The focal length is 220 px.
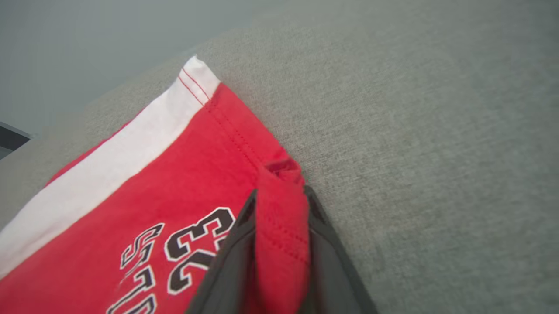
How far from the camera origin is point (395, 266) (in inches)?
2.84

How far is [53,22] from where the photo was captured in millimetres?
386
